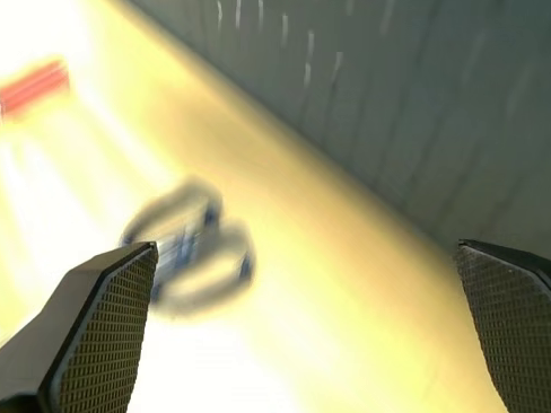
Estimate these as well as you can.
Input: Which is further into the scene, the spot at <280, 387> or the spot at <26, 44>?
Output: Depth comparison of the spot at <280, 387> and the spot at <26, 44>: the farther is the spot at <26, 44>.
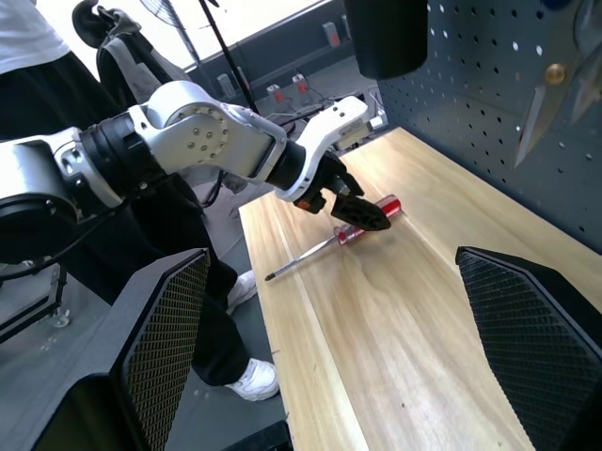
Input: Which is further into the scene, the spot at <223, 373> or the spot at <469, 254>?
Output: Depth comparison of the spot at <223, 373> and the spot at <469, 254>: the farther is the spot at <223, 373>.
